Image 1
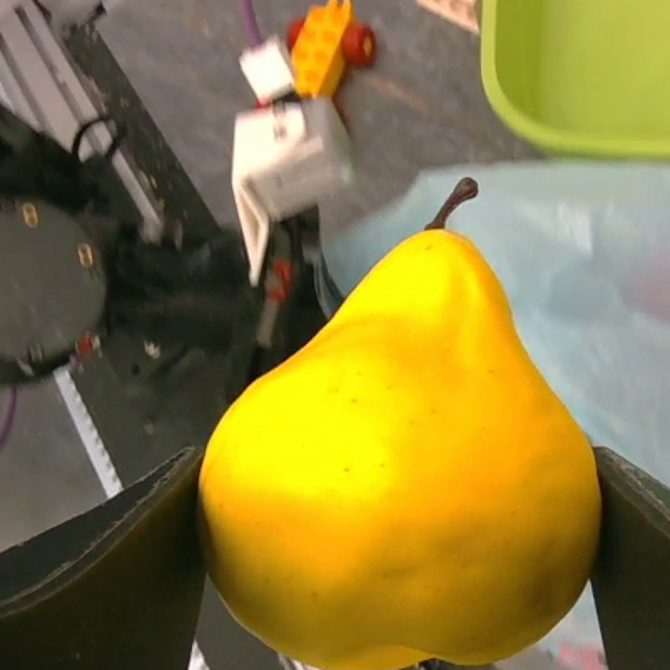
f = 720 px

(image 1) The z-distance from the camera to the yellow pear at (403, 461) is 4.3 inches.
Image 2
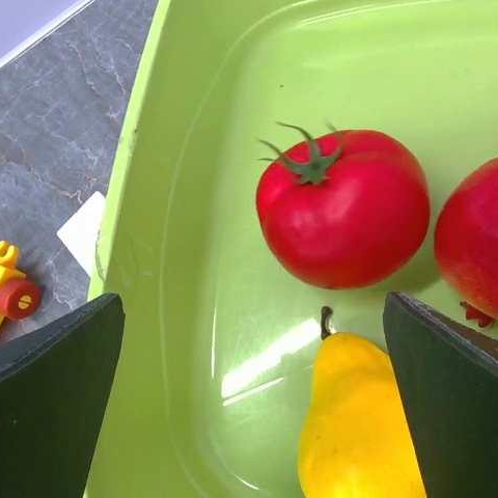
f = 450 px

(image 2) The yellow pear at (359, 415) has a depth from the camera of 7.0 inches.
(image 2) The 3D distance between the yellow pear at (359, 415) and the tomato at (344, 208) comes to 3.3 inches.
